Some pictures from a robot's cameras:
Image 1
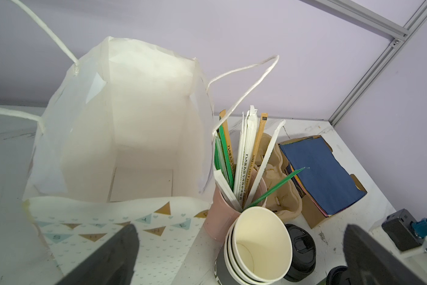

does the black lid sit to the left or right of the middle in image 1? Right.
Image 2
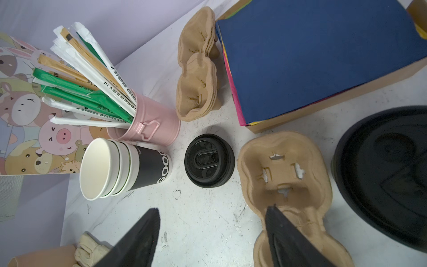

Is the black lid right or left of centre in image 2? Right.
